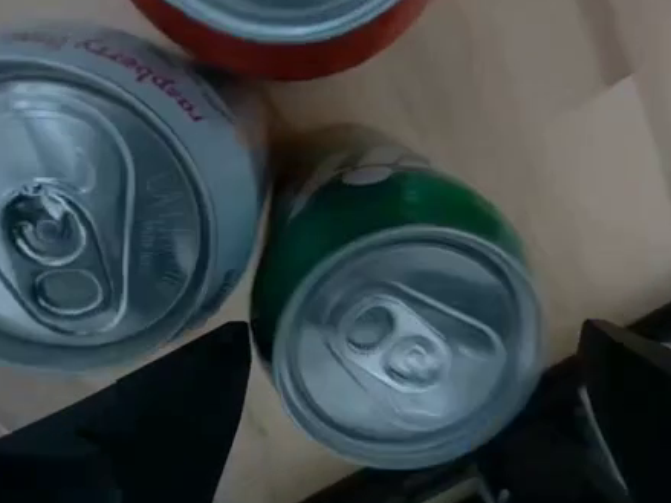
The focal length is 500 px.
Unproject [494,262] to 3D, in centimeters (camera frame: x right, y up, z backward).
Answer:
(3.4, -0.2, -10.4)

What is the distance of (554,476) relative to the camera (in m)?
0.194

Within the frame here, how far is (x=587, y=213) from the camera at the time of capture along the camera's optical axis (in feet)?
0.724

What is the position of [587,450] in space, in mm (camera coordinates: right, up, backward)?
(102, -80, -194)

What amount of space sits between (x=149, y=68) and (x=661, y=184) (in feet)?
0.738

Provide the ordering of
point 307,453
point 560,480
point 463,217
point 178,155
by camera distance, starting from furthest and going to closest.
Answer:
point 307,453
point 560,480
point 463,217
point 178,155

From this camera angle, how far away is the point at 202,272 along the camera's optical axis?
0.306 ft

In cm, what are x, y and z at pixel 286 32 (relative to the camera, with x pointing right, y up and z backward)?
(-0.7, 3.3, -7.5)

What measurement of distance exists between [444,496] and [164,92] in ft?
0.845

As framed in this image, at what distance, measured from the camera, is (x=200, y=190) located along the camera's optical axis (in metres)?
0.087

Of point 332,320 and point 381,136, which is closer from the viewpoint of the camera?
point 332,320

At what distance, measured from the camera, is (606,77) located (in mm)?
200

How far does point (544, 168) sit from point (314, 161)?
0.330 ft

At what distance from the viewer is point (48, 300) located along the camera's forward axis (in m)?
0.092

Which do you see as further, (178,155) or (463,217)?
(463,217)

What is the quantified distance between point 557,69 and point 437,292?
0.141 m

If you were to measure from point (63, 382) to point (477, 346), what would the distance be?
0.662 ft

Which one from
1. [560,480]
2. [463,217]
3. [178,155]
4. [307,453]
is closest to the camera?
[178,155]

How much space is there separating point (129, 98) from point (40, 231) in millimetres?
28

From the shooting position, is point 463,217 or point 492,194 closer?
point 463,217

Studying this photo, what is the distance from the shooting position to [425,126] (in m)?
0.202

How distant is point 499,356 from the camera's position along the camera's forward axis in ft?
0.370

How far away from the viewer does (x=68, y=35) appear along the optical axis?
0.266 ft
